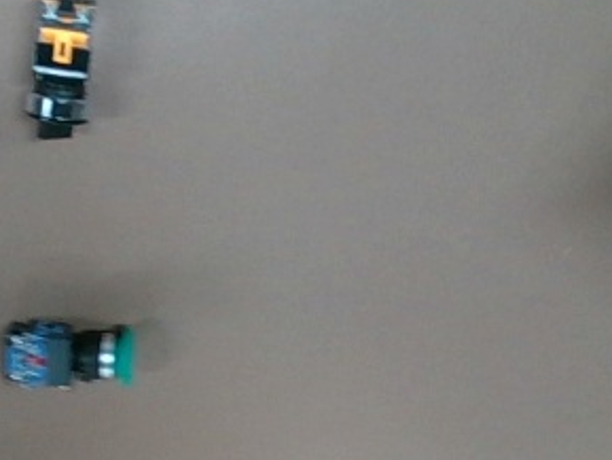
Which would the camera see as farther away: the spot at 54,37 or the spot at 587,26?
The spot at 587,26.
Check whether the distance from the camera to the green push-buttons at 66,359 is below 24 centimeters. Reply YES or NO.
NO.
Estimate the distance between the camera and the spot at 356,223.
52.6 centimeters.
